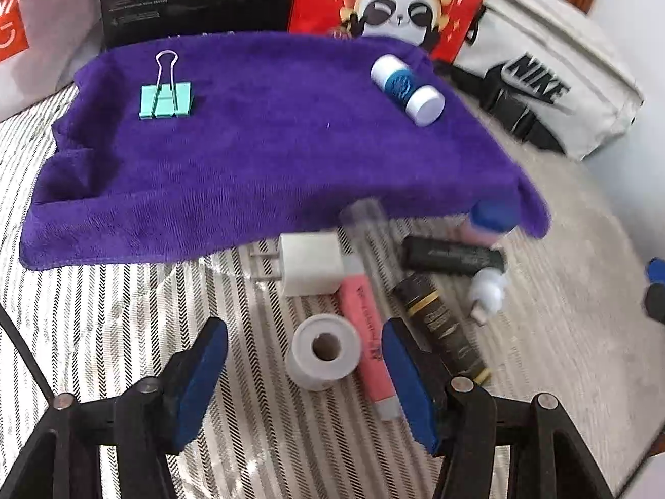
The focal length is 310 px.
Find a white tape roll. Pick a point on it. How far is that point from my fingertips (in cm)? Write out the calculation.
Where the fingertips would meet: at (304, 324), depth ~ 13.1 cm
White tape roll: at (325, 346), depth ~ 12.9 cm
Forward = object depth - fingertip depth = 12.9 - 13.1 = -0.2 cm
Right of the fingertips ~ 0.9 cm
Down from the fingertips ~ 0.9 cm
Distance = sqrt(forward**2 + right**2 + down**2) = sqrt((-0.2)**2 + 0.9**2 + 0.9**2) = 1.3 cm
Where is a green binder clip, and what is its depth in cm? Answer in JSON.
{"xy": [159, 103], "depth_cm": 20.6}
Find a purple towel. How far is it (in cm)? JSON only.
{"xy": [289, 135], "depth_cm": 22.1}
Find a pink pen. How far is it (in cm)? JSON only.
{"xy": [356, 299], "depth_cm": 15.3}
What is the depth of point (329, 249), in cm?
15.0
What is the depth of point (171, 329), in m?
0.141
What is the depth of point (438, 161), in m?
0.237
